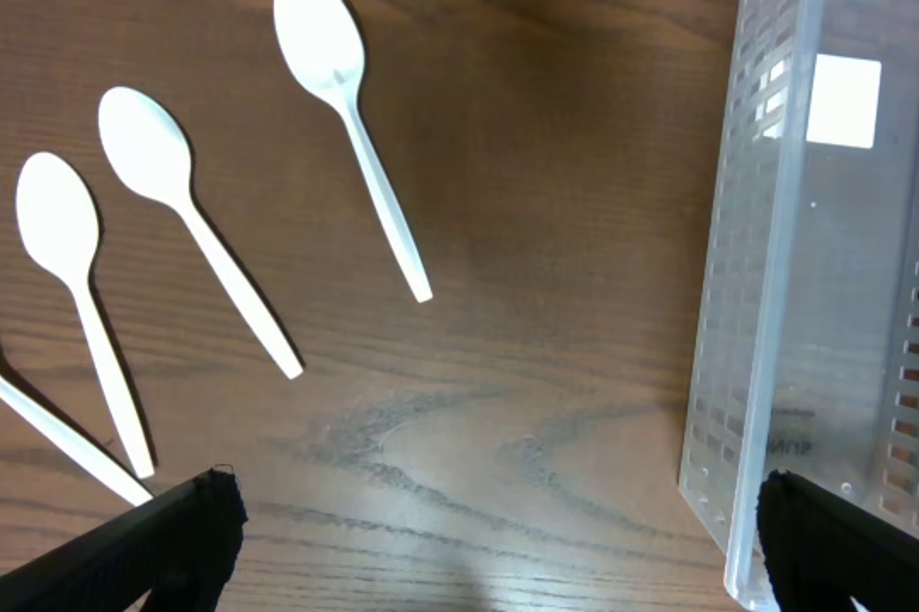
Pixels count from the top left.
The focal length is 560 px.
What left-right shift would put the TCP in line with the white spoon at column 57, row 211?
Left by 21.6 cm
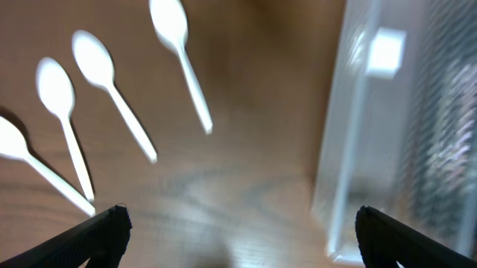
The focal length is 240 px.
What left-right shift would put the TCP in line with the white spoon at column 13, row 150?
Left by 26.3 cm
